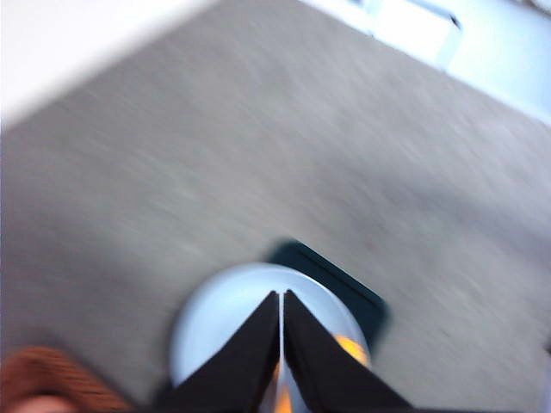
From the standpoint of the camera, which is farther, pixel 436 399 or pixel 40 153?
pixel 40 153

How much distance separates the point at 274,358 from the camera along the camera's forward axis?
10.5 cm

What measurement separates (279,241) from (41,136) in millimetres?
393

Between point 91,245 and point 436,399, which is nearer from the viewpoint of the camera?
point 436,399

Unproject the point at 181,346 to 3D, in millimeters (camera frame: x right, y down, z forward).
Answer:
(-110, 152, 428)

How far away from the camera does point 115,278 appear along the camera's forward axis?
477 mm

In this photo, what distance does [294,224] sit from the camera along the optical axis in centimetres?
55.7

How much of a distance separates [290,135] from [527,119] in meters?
0.486

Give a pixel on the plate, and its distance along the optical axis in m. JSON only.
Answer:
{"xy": [216, 319], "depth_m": 0.458}

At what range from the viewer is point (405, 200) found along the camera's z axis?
0.611 meters

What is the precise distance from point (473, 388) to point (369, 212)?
0.845 ft

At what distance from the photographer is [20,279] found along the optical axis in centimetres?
46.2

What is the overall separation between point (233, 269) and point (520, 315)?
1.259 feet

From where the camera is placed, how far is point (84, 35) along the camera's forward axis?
643mm

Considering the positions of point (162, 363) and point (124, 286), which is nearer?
point (162, 363)

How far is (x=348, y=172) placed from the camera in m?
0.630

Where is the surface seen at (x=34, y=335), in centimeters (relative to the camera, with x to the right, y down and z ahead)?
(-26.8, 13.9, 42.6)

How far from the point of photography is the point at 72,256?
48.7cm
